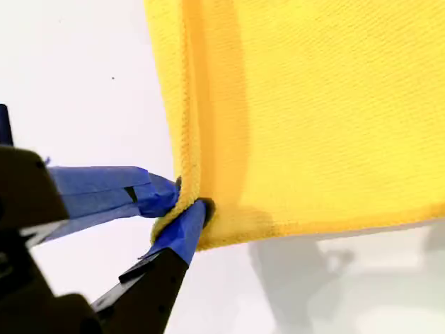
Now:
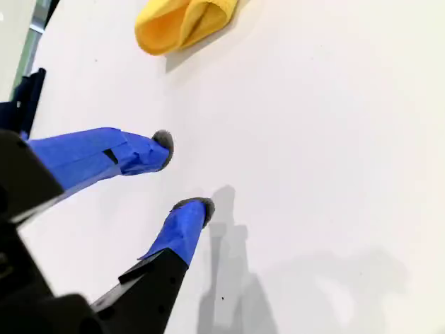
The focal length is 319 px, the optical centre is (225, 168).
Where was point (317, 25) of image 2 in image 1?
out of view
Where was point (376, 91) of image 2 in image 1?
out of view
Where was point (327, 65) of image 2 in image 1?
out of view
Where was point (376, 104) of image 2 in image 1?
out of view
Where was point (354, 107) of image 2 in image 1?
out of view
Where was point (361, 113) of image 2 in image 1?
out of view
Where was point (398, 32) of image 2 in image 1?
out of view
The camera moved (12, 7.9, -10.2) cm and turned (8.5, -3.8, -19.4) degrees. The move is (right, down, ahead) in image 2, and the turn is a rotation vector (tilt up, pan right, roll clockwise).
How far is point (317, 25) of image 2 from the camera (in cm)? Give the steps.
Same point in image 1: out of view, so can't triangulate
Depth by eye ≈ 17.4 cm
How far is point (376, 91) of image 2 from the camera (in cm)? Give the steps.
Same point in image 1: out of view, so can't triangulate
Depth by eye ≈ 14.2 cm
